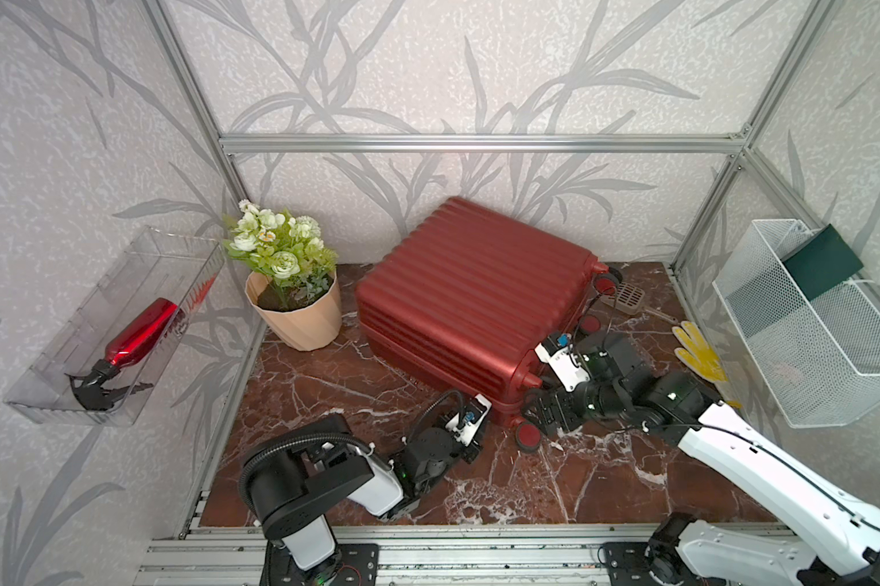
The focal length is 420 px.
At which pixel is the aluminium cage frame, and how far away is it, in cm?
(395, 557), 77.0 cm
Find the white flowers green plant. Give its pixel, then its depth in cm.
(299, 265), 87.2 cm
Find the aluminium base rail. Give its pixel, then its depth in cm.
(414, 563), 76.1 cm
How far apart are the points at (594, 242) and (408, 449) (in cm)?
83.8
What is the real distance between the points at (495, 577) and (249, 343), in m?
0.82
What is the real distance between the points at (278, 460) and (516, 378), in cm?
40.5
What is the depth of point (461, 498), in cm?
82.8
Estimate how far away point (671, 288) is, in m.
1.19
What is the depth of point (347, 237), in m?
1.20
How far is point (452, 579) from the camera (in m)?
0.74
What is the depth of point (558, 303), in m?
0.84
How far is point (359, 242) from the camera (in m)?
1.21
